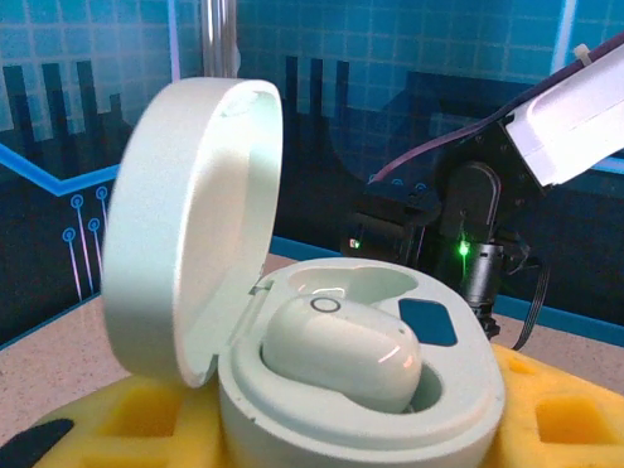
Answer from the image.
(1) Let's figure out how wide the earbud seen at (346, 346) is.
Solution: 0.013 m.
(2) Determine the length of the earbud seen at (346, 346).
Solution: 0.023 m.
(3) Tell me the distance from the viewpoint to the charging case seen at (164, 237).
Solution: 0.058 m.
